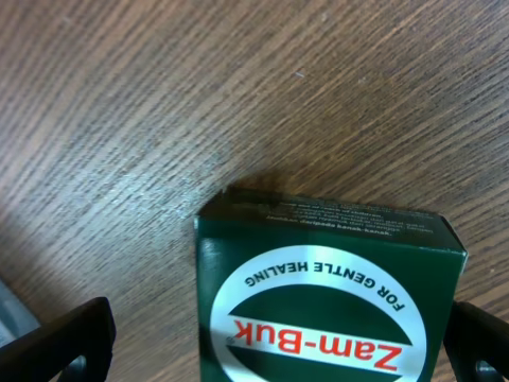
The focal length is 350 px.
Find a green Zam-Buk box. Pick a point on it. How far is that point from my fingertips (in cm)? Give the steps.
Where the fingertips would meet: pixel (286, 316), depth ~ 9.5 cm
Green Zam-Buk box: pixel (327, 275), depth ~ 8.3 cm
Ahead = object depth - fingertip depth = 8.3 - 9.5 = -1.2 cm
Right of the fingertips ~ 1.0 cm
Down from the fingertips ~ -1.4 cm
Distance = sqrt(ahead**2 + right**2 + down**2) = sqrt((-1.2)**2 + 1.0**2 + (-1.4)**2) = 2.1 cm
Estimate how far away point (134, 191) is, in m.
0.116
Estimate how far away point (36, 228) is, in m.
0.130
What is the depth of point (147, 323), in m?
0.133
